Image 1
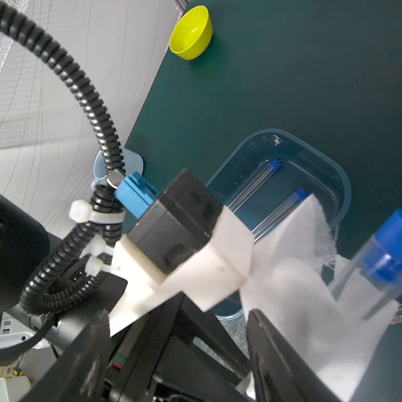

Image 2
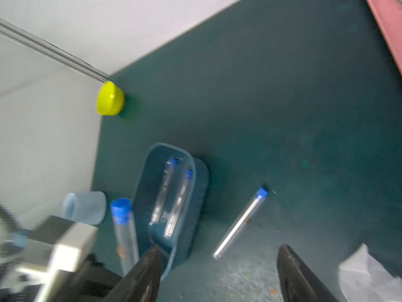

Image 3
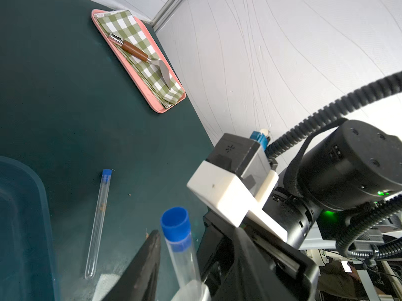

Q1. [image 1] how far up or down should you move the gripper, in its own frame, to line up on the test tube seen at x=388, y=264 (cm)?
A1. Up: 3.9 centimeters

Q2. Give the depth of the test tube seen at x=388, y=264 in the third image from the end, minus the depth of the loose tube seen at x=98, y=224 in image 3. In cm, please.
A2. -21.3 centimeters

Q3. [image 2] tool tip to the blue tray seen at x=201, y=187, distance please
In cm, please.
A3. Approximately 26.7 centimeters

